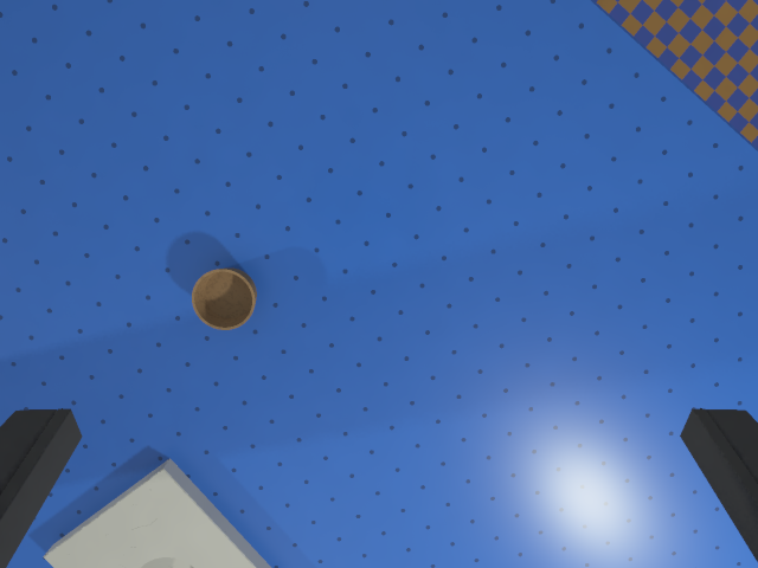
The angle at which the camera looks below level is 78°.
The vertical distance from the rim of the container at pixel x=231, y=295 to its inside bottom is 1.1 centimeters.
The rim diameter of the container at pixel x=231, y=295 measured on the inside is 2.8 centimeters.
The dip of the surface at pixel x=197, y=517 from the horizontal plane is 1°.
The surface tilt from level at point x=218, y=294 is 0°.
